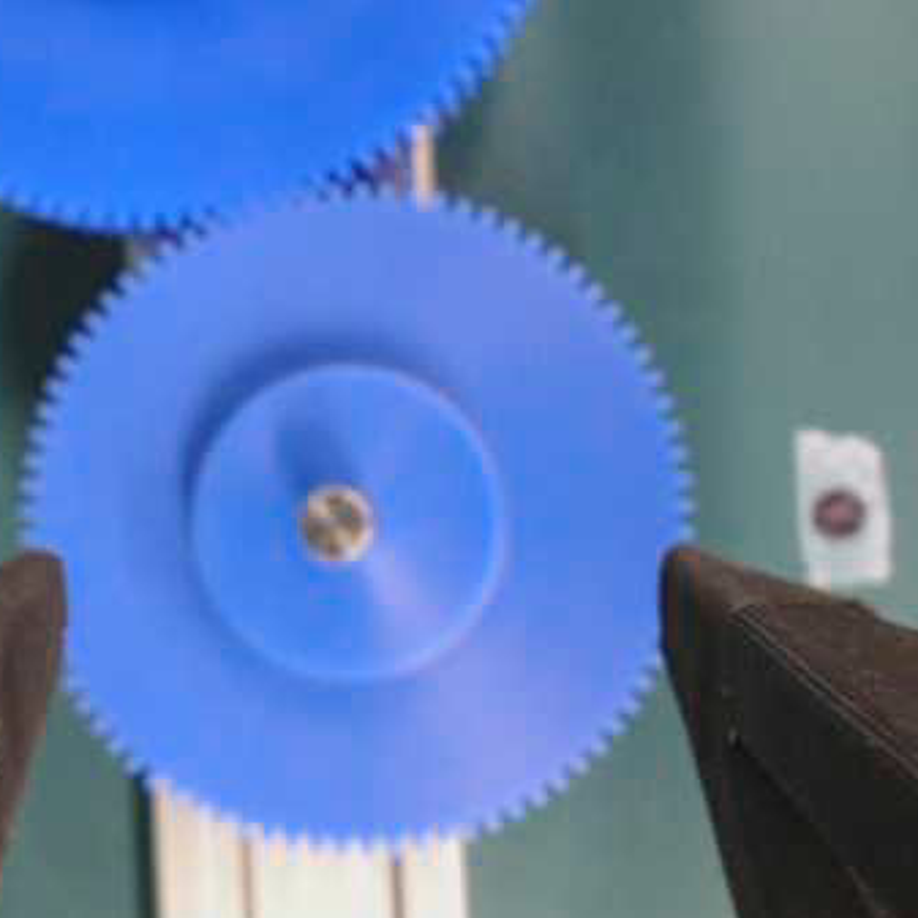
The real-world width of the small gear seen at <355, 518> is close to 12.2 centimetres.
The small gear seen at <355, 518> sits 29.0 centimetres from the camera.
